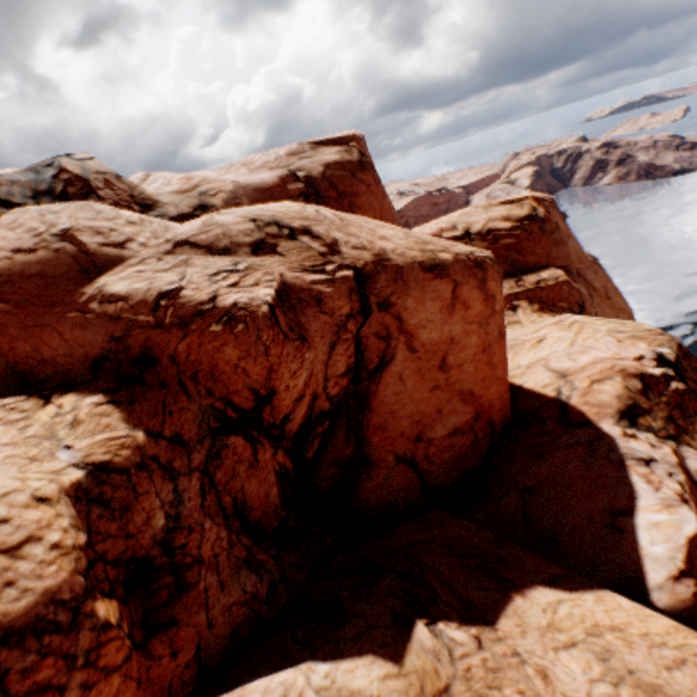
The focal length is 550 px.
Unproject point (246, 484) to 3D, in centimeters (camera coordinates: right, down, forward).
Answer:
(-302, 389, 1580)

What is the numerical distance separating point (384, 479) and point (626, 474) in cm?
817

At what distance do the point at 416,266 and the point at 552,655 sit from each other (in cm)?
1289

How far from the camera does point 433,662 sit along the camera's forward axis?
1275 cm

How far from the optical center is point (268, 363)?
52.4ft

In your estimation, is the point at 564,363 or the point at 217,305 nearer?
the point at 217,305

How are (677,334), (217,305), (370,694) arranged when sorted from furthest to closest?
(677,334), (217,305), (370,694)

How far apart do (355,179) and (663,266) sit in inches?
2487

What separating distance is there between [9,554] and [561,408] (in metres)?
20.9

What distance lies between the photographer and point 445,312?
72.0 feet

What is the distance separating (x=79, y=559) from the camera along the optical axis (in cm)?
1053

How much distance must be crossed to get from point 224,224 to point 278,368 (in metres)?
6.68

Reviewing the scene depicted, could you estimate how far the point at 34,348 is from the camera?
15.1 meters

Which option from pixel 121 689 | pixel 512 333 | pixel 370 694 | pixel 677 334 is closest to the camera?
pixel 121 689

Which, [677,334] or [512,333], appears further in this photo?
[677,334]

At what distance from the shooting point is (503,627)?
14142mm

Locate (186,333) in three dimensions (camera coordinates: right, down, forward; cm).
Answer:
(-479, -47, 1552)

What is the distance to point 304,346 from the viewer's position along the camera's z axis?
17069mm

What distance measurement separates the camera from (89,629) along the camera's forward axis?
9972 mm

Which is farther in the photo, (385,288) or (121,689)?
(385,288)

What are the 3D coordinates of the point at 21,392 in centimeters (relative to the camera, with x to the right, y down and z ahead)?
(-927, 125, 1451)

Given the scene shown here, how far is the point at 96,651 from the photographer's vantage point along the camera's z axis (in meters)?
9.92

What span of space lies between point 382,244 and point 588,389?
10470mm
